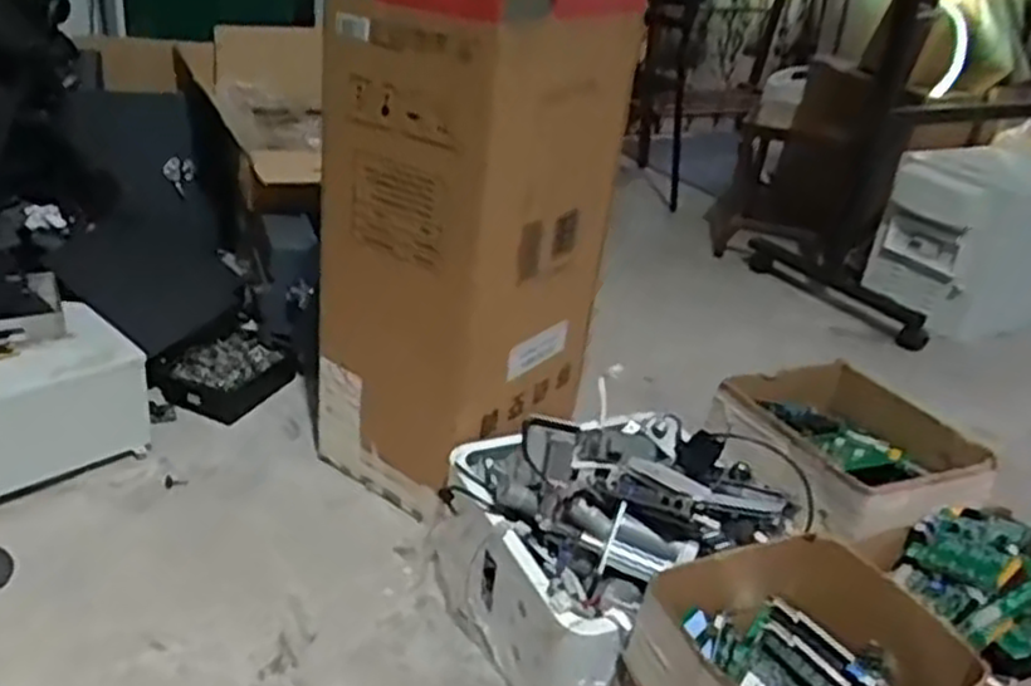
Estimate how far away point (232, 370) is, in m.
1.686
